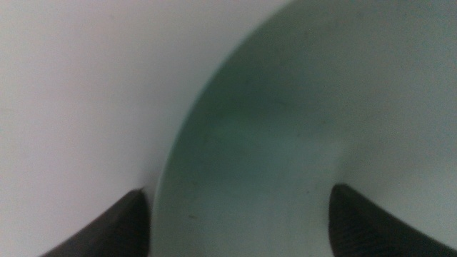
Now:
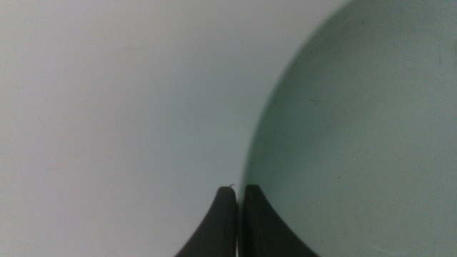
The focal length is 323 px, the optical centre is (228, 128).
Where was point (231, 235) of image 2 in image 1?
on the gripper
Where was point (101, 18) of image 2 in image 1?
out of view
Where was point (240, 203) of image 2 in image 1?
on the gripper
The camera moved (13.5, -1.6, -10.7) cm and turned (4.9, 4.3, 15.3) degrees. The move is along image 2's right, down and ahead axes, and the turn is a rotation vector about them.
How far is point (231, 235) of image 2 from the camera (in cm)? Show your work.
Same point in image 1: it moves with the camera, so can't triangulate
Estimated depth ≈ 8.9 cm
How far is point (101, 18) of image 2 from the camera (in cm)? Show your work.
Same point in image 1: out of view, so can't triangulate
Estimated depth ≈ 24.7 cm
